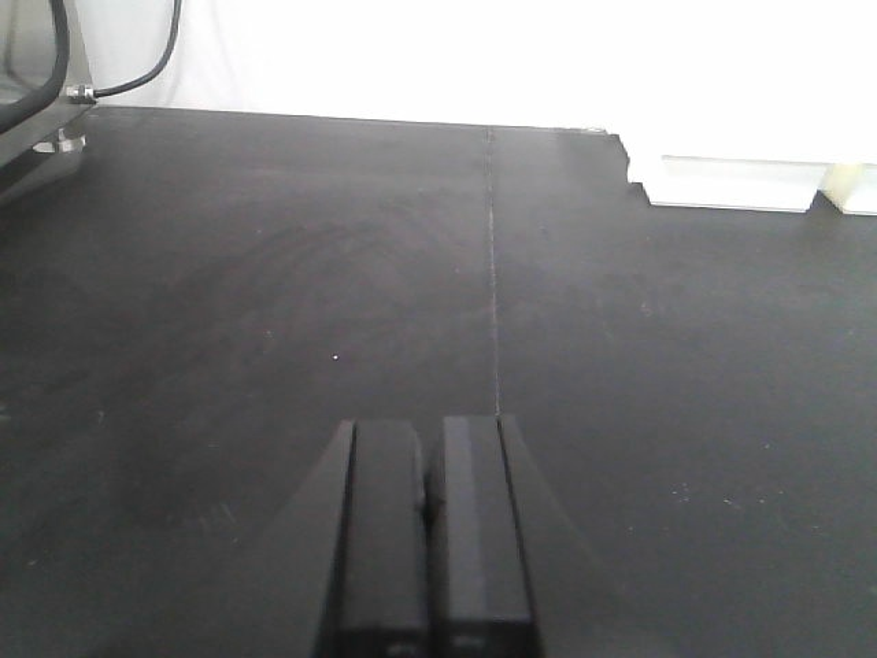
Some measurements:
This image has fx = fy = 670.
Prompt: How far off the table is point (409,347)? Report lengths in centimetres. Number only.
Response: 0.0

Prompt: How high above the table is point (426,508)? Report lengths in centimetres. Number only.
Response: 16.6

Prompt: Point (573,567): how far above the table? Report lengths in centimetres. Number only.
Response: 17.4

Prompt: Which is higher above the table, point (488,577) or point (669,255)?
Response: point (488,577)

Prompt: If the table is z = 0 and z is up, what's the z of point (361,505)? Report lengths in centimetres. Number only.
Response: 16.8

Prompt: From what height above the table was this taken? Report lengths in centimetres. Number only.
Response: 24.0

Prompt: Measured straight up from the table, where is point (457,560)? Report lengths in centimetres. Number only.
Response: 17.1

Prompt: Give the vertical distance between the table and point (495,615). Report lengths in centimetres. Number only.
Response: 17.4

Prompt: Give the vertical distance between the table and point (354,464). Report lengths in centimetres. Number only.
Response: 16.6

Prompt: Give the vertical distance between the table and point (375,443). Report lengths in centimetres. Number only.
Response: 16.5

